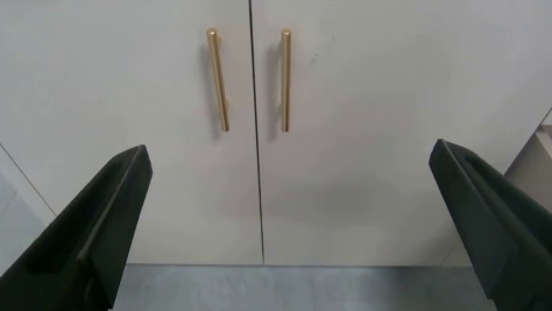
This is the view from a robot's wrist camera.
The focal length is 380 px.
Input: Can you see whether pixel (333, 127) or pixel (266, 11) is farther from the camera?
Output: Pixel (333, 127)
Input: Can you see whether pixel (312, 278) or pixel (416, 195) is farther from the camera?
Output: Pixel (312, 278)
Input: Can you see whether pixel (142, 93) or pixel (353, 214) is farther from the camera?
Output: Pixel (353, 214)
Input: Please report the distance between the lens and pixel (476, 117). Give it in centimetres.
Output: 49.7 cm
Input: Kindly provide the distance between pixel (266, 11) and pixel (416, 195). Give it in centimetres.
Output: 40.2 cm
